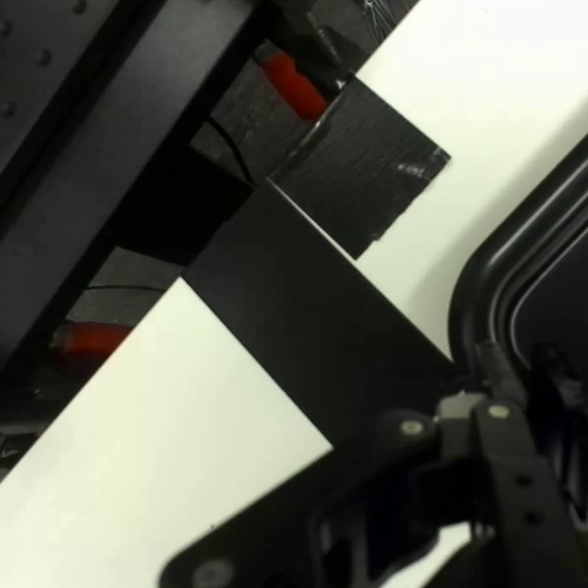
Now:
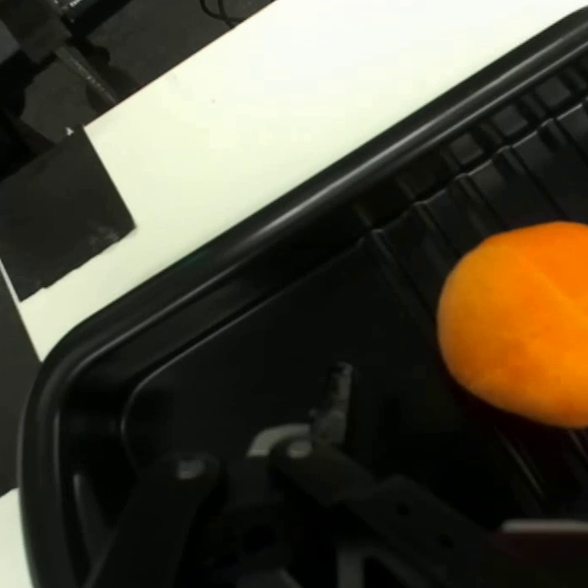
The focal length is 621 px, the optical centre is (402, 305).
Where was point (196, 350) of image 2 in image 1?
[566, 257]
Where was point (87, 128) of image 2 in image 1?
[360, 76]
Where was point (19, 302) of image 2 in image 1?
[355, 260]
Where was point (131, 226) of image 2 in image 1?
[444, 160]
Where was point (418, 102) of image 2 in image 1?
out of view
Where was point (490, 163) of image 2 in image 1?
out of view
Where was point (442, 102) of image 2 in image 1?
out of view
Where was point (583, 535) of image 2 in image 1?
on the gripper
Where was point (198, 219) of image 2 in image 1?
[514, 133]
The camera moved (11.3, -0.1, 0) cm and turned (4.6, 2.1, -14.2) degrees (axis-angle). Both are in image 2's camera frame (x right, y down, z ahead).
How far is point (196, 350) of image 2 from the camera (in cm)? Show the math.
Match in image 1: (566, 257)
Lens distortion: small
Corrected for the turn = (566, 257) rotated by (-4.6, -2.1, 14.2) degrees = (543, 345)
Shift in x = 543 - 196 = 347 px
Pixels from centre = 543 - 402 = 141 px
Depth = (focal length * move right - pixels from centre * move ahead) / shift = (621 * 11.3 - 141 * 0) / 347 = (7017.3 - 0) / 347 = 7017.3 / 347 = 20.2 cm
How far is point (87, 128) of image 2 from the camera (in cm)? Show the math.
Match in image 1: (360, 76)
Lens distortion: small
Corrected for the turn = (360, 76) rotated by (-4.6, -2.1, 14.2) degrees = (389, 124)
Shift in x = 389 - 87 = 302 px
Pixels from centre = 389 - 402 = -13 px
Depth = (focal length * move right - pixels from centre * move ahead) / shift = (621 * 11.3 - (-13) * 0) / 302 = (7017.3 - 0) / 302 = 7017.3 / 302 = 23.2 cm
